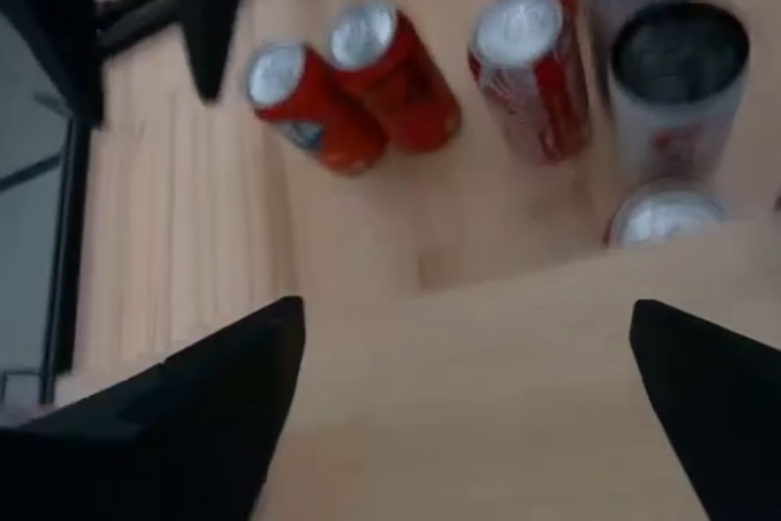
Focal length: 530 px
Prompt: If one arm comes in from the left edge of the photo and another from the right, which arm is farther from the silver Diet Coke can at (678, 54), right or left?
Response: left

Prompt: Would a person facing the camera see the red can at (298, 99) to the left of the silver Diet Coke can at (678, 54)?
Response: no

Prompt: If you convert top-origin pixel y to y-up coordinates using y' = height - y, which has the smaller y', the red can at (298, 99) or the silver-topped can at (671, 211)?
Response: the silver-topped can

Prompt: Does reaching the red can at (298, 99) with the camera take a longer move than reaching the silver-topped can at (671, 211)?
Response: yes

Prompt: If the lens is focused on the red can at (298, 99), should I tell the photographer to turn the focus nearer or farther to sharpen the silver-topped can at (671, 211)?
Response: nearer

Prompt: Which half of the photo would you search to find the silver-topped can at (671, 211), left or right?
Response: right

